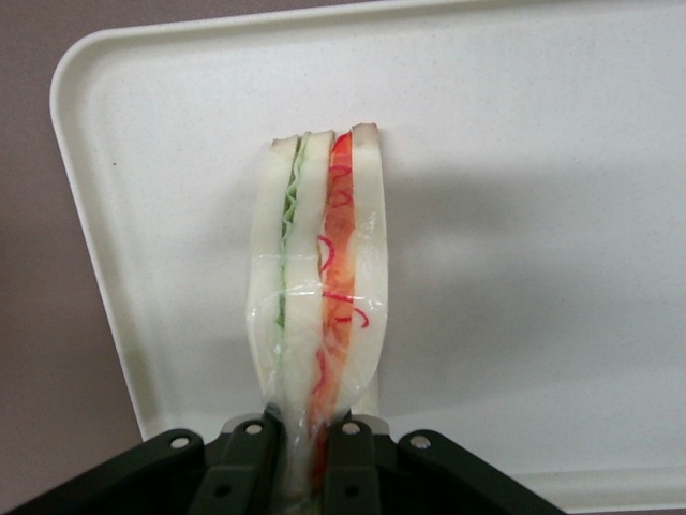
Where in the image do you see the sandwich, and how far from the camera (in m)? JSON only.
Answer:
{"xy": [316, 321], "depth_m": 0.136}

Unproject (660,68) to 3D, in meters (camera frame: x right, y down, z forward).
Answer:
(0.135, -0.083, 0.177)

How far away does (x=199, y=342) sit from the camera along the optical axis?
222 mm

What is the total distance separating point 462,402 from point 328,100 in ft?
0.565

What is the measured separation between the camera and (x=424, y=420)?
0.234 meters

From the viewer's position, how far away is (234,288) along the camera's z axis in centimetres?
21.2

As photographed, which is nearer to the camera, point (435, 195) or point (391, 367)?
point (435, 195)

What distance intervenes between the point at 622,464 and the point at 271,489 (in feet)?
0.747

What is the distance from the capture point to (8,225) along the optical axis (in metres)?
0.207

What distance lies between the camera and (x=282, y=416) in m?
0.127

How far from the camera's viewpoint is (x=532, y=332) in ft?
0.709

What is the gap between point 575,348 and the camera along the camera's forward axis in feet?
0.717

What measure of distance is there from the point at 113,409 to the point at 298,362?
0.558 ft

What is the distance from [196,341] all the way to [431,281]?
0.127 meters

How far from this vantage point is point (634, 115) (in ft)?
0.601

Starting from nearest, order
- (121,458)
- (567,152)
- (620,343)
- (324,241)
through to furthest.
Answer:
(121,458)
(324,241)
(567,152)
(620,343)

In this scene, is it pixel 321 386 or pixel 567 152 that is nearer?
pixel 321 386

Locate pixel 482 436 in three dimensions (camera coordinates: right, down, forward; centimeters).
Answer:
(7.8, 9.9, 23.7)
